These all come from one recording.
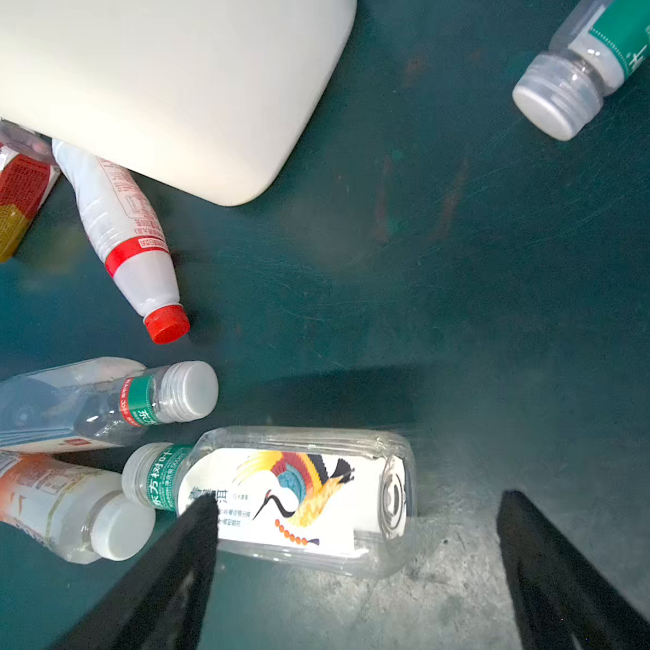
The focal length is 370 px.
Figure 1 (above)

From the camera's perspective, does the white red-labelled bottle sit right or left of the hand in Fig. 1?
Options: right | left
left

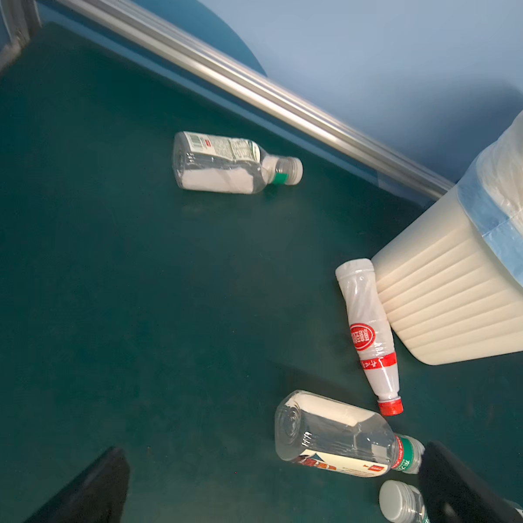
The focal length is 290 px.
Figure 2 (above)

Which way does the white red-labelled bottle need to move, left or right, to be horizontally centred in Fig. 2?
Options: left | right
left

